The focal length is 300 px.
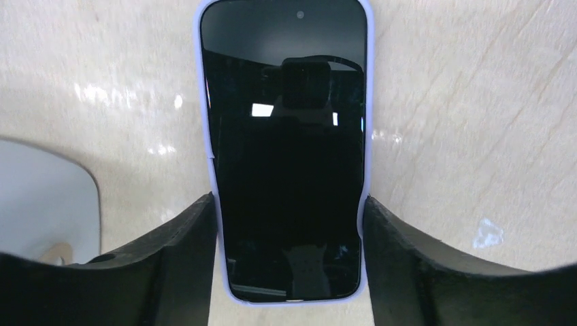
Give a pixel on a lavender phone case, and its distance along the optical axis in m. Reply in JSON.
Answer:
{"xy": [207, 136], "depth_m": 0.133}

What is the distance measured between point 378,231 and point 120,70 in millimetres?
137

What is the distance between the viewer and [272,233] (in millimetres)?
143

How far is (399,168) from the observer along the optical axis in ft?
0.487

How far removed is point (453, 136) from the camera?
14.4 centimetres

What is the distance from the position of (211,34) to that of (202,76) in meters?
0.018

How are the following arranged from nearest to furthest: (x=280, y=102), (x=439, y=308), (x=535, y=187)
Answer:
(x=439, y=308), (x=280, y=102), (x=535, y=187)

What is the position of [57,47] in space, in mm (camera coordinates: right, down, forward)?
(-111, -56, 136)

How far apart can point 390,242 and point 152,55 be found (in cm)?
13.0

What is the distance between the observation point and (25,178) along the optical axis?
127 mm

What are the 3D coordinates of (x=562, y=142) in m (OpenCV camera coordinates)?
(0.132, -0.012, 0.144)

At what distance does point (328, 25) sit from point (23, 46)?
141mm

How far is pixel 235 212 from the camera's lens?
0.141 meters

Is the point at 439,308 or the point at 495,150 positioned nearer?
the point at 439,308

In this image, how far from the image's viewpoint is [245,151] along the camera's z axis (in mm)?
134

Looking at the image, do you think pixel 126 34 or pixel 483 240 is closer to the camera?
pixel 126 34

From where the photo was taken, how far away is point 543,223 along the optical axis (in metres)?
0.155

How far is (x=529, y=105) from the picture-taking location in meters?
0.140
